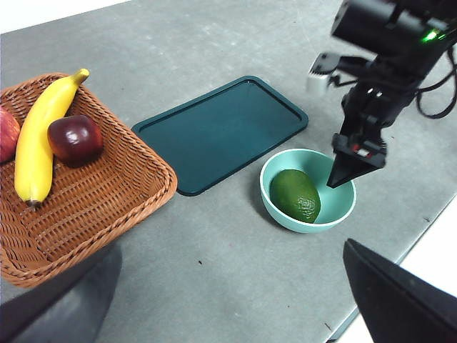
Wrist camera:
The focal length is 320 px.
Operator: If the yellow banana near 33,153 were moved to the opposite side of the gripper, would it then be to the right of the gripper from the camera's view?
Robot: yes
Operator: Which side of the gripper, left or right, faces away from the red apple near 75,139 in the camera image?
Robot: right
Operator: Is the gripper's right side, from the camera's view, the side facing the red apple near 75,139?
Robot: no
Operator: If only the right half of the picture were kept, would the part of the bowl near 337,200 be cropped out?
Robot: no
